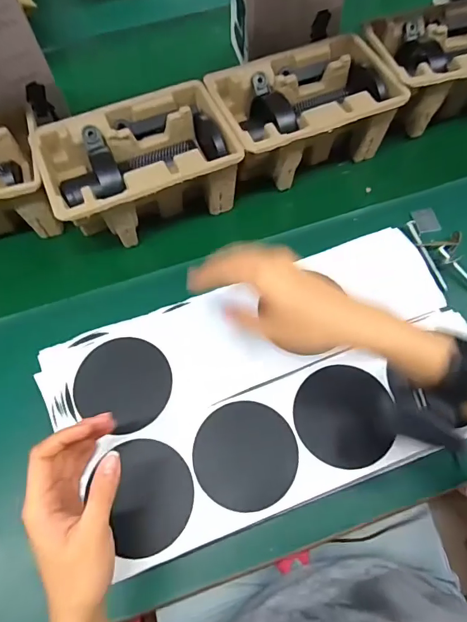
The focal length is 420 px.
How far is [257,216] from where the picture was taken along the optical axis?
0.599 metres

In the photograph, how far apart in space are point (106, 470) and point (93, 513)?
0.029 meters

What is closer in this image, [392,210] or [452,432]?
[452,432]

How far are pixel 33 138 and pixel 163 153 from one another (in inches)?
6.03

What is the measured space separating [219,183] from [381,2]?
2.001 feet

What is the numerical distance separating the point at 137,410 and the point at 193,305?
4.73 inches

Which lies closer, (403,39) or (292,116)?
(292,116)

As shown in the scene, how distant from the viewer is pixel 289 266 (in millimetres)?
327

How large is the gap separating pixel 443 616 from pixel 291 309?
0.215 metres

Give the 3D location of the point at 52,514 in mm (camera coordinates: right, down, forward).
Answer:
(-126, 142, 295)

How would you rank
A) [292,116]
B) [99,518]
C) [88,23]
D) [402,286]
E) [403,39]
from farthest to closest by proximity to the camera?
[88,23]
[403,39]
[292,116]
[402,286]
[99,518]

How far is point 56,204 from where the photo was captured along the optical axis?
0.456 metres

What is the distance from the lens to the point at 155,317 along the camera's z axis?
45.4cm

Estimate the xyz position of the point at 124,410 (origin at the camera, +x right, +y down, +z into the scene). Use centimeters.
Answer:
(-10.5, 9.5, 40.8)

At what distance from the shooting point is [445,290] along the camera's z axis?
518 millimetres

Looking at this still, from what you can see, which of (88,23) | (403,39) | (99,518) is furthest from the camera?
(88,23)

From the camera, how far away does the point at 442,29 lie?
0.580 meters

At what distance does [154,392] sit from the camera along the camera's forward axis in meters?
0.414

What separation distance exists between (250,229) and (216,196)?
7.9 cm

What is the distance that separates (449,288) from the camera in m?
0.519

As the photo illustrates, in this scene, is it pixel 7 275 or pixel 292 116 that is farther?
pixel 7 275

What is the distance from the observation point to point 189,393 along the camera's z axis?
0.409 meters

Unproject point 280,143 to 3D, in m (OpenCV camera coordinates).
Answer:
(0.054, -0.195, 0.492)
